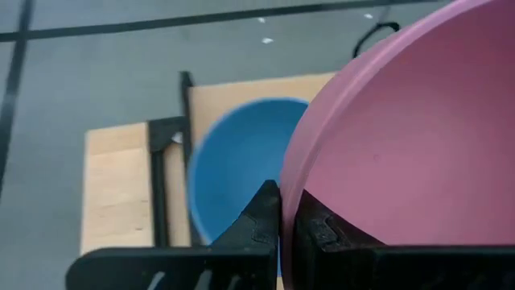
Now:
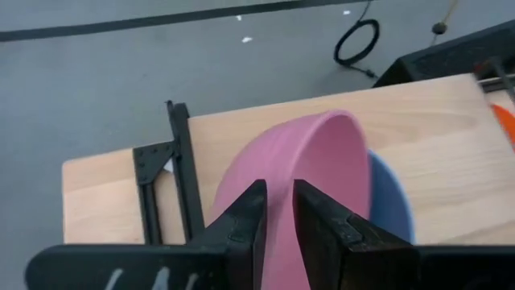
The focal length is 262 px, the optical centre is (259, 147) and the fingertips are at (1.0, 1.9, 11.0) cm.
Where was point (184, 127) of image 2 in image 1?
[186, 95]
